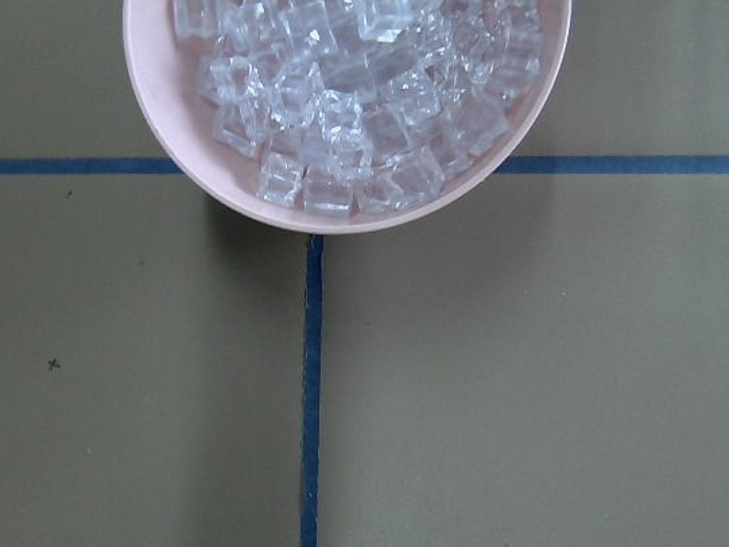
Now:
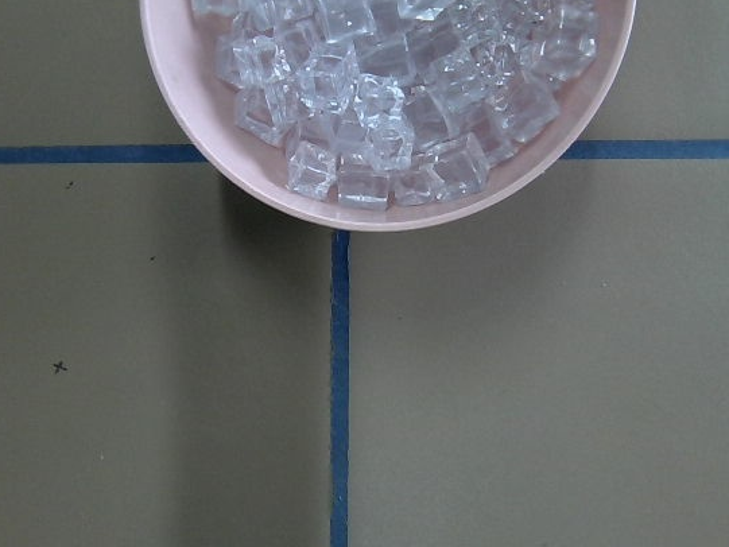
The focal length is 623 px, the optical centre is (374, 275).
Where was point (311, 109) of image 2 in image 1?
[281, 123]
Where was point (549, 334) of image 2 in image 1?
[511, 340]
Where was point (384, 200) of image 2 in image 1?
[347, 207]
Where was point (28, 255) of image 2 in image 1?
[28, 258]
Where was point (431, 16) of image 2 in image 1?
[391, 38]
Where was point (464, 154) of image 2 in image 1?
[416, 164]
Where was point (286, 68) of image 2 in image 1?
[259, 85]
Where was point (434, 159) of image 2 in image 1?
[392, 169]
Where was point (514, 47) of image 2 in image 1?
[467, 67]
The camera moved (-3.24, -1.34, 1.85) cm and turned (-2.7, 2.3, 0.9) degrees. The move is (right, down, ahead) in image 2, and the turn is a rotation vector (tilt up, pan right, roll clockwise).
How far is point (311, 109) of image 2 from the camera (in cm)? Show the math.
Match in image 1: (281, 123)
Lens distortion: small
With the camera's turn undone = (281, 123) rotated by (2.7, -2.3, -0.9) degrees = (251, 92)
Disparity in x = 251 - 311 = -60 px
Pixels from centre = 251 - 374 = -123 px
Depth = (focal length * move right - pixels from centre * move ahead) / disparity = (623 * (-3.24) - (-123) * 1.85) / (-60) = (-2018.52 - (-227.55)) / (-60) = -1790.97 / (-60) = 29.8 cm
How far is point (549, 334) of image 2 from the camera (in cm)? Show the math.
Match in image 1: (511, 340)
Lens distortion: small
With the camera's turn undone = (511, 340) rotated by (2.7, -2.3, -0.9) degrees = (485, 308)
Disparity in x = 485 - 549 = -64 px
Pixels from centre = 485 - 374 = 111 px
Depth = (focal length * move right - pixels from centre * move ahead) / disparity = (623 * (-3.24) - 111 * 1.85) / (-64) = (-2018.52 - 205.35) / (-64) = -2223.87 / (-64) = 34.7 cm
